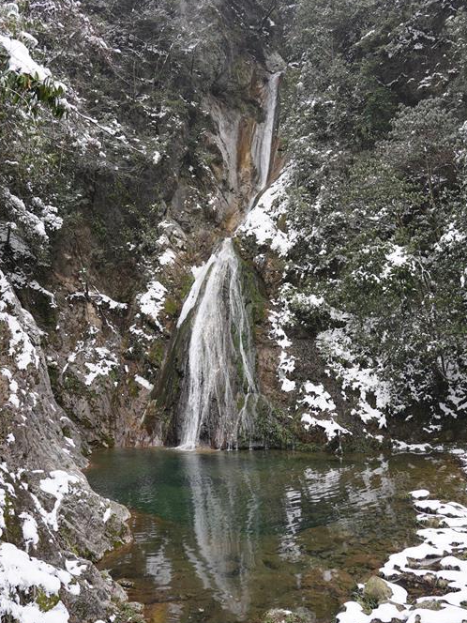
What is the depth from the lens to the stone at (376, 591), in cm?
496.1
